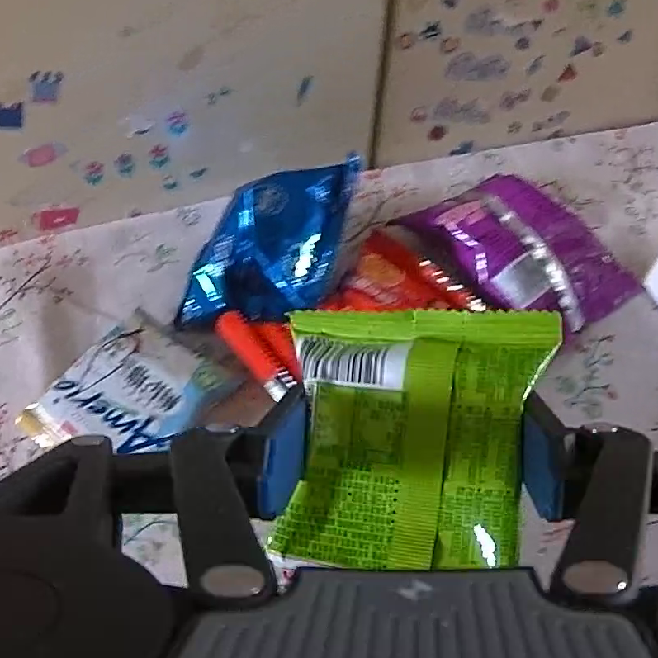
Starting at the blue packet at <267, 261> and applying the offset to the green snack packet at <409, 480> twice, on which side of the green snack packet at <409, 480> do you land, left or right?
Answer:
Right
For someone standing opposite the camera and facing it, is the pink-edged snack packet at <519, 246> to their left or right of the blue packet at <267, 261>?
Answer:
Left
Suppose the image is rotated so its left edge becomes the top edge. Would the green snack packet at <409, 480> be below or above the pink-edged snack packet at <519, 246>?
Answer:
Above
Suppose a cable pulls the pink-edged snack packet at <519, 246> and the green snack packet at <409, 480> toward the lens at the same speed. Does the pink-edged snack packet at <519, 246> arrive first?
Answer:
No
